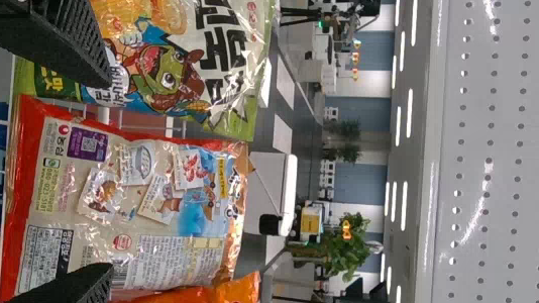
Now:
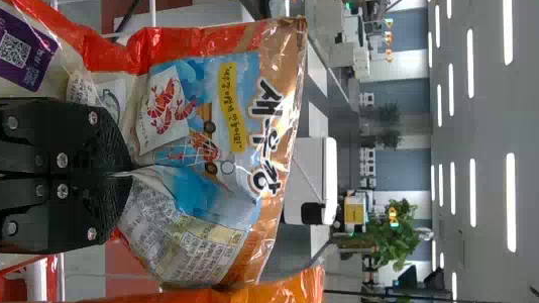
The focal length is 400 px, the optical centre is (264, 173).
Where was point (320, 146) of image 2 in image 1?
[282, 163]
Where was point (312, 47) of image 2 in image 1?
[282, 62]
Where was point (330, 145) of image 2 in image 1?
[291, 162]
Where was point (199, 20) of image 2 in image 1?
hidden
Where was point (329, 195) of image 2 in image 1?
[287, 208]
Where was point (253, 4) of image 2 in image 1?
hidden
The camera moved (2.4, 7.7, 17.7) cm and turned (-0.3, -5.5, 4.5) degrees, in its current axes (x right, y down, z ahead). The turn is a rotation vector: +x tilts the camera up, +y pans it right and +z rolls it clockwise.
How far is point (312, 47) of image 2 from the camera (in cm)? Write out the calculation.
Same point in image 1: (282, 62)
Lens distortion: small
Without the rotation = (282, 62) rotated by (0.3, 5.5, -4.5) degrees = (312, 56)
Shift in y = 56 − 47 = 9 px, too small to triangulate
Estimated depth ≈ 562.3 cm
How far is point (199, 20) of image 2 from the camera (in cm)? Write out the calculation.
Same point in image 1: hidden, so can't triangulate
Estimated depth ≈ 166.6 cm
